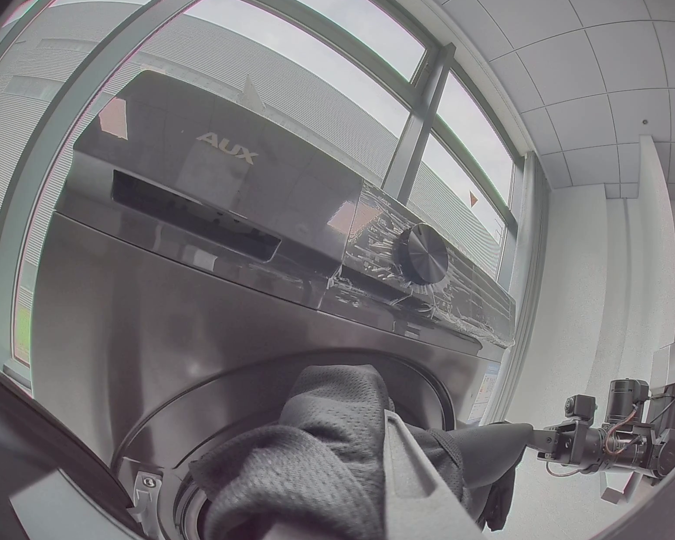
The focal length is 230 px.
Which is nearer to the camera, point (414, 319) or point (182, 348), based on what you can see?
point (182, 348)

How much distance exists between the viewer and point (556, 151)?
1.53m

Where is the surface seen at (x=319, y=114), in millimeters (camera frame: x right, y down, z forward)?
(-105, -747, 983)

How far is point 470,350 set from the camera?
0.27m

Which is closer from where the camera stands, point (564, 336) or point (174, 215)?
point (174, 215)

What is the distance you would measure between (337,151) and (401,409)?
1102mm

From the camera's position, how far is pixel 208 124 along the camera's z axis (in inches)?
5.34

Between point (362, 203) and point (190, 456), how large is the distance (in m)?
0.26

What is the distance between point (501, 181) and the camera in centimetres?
174.3

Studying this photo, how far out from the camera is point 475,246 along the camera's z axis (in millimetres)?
1554

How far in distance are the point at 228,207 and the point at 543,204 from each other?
286.1cm

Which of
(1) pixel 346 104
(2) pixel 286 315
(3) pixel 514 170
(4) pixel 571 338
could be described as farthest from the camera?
(3) pixel 514 170

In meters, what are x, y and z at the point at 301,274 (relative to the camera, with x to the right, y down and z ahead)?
(-0.026, 0.003, 0.165)

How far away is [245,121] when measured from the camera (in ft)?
0.49

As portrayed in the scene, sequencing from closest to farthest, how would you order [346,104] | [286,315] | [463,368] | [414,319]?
[286,315]
[414,319]
[463,368]
[346,104]

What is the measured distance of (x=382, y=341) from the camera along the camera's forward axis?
7.90 inches

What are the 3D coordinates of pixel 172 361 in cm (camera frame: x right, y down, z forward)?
(-11.5, 5.9, 13.0)

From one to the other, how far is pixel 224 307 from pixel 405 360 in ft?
0.58

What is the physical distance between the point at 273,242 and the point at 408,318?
0.14m

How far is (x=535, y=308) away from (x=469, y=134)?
1.73 m

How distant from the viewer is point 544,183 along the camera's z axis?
183.6cm

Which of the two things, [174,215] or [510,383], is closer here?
[174,215]

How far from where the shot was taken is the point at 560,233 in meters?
1.71
